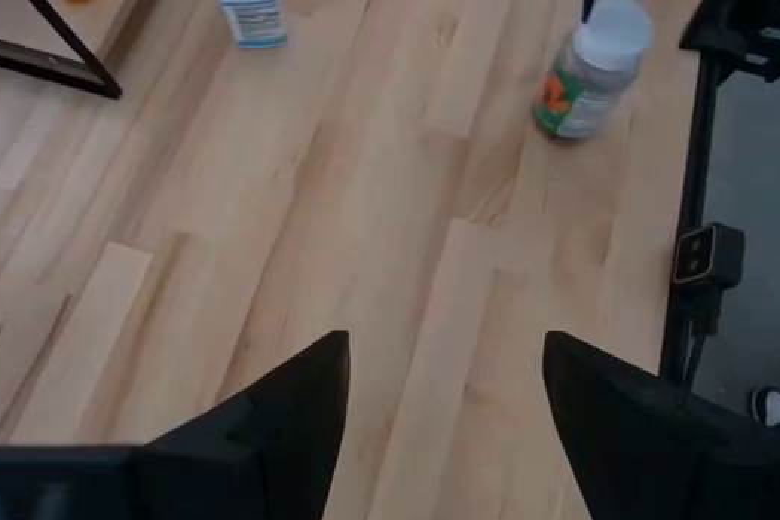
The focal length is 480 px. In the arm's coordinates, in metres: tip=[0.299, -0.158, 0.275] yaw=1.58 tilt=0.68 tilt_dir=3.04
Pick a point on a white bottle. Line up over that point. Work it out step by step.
White bottle: pixel (595, 69)
Spot straight below the gripper: (392, 414)
Gap right in the picture ≈ 0.142 m
Gap up in the picture ≈ 0.239 m
Picture right, in the arm's axes = (cos(yaw), sin(yaw)) = (cos(1.58), sin(1.58)) = (-0.009, 1.000)
Picture up, in the arm's axes = (-sin(yaw), cos(yaw)) = (-1.000, -0.009)
Move = gap right · picture right + gap up · picture up = 0.142 · (-0.009, 1.000) + 0.239 · (-1.000, -0.009) = (-0.240, 0.140) m
New position = tip + move = (0.299, -0.158) + (-0.240, 0.140) = (0.059, -0.018) m
Distance to move = √((-0.240)² + 0.140²) = 0.278 m
Lined up to begin with (within 0.02 m)? 0.278 ≥ 0.02, so no
